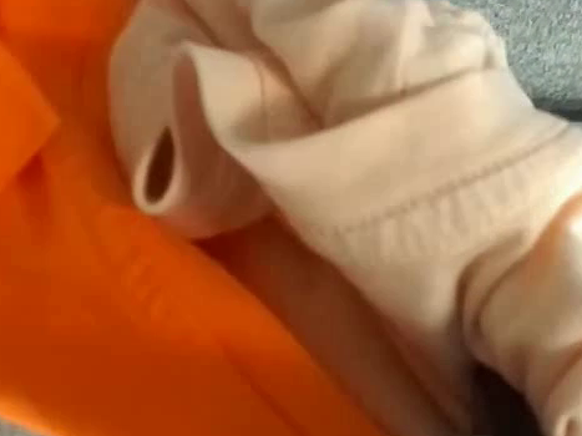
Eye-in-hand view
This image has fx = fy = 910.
**Question:** What's the as-the-crow-flies distance from the peach cloth at (433, 172) to the surface at (536, 419)? In cm, please. Round it.
**Answer:** around 5 cm

**Question:** Tell me the distance from the viewpoint to the peach cloth at (433, 172). In cm, please. Round it.
**Answer:** around 16 cm

**Question:** Give me the depth of the surface at (492, 143). In cm, please. Round it.
**Answer:** around 16 cm

**Question:** depth of the surface at (499, 318)
In cm, please. Round it.
**Answer:** around 15 cm

**Question:** What's the depth of the surface at (340, 228) in this frame? In cm, please. Round it.
**Answer:** around 16 cm

**Question:** How far does the surface at (545, 131) sit from the surface at (340, 228)? In cm, please. Round it.
**Answer:** around 4 cm

